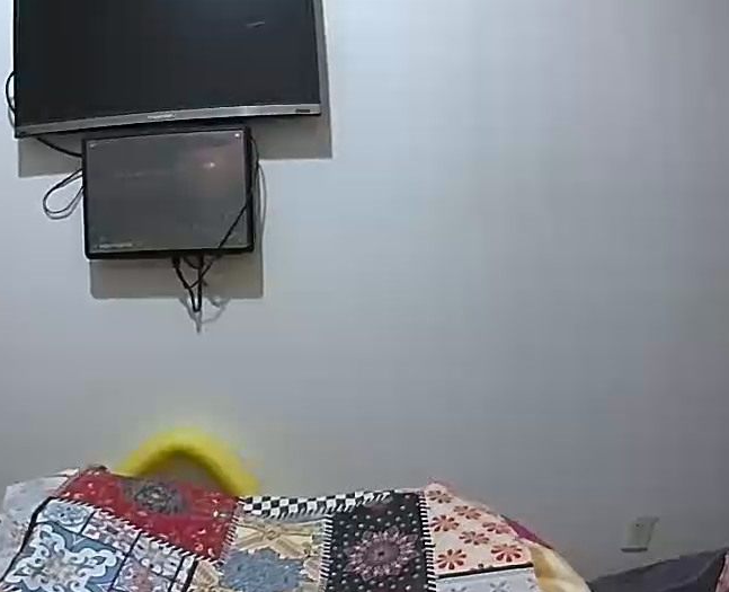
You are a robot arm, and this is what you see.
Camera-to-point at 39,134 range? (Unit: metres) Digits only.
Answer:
1.52
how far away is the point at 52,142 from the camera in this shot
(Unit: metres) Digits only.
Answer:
1.58
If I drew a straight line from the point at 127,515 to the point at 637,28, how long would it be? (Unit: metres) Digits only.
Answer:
1.69
